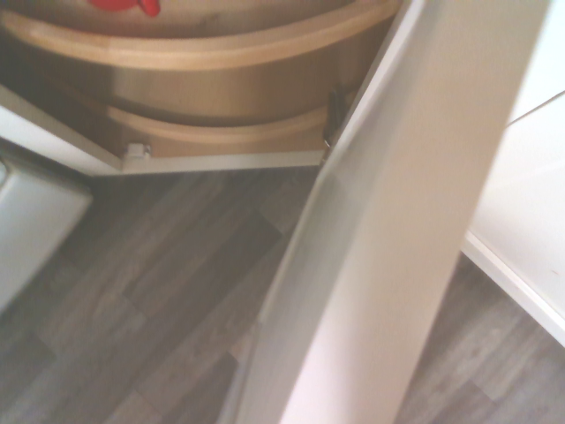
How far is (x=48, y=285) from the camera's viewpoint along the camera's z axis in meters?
0.893

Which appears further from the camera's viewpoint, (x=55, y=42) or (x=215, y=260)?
(x=215, y=260)

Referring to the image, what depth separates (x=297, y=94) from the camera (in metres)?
0.775

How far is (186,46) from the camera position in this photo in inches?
17.85

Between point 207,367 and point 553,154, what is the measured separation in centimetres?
64.7

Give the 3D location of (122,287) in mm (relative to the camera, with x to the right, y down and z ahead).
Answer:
(-269, 134, 896)

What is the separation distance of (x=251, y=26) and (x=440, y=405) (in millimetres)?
697

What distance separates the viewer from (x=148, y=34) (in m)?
0.482

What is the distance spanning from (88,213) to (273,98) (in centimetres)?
37.4

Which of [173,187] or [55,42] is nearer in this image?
[55,42]

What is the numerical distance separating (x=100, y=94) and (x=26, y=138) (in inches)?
8.93

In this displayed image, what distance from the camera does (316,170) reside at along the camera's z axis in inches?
35.83

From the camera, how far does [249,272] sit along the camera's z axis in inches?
35.46

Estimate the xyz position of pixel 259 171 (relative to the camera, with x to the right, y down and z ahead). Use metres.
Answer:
(-0.042, -0.060, 0.910)

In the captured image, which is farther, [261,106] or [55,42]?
[261,106]

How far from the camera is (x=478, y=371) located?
2.930 feet

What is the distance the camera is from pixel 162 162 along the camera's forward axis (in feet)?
2.716

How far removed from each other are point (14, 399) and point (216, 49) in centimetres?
72.7

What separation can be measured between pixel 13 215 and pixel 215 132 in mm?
279

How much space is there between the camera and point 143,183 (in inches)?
35.64

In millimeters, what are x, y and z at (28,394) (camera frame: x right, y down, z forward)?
(-417, 306, 883)
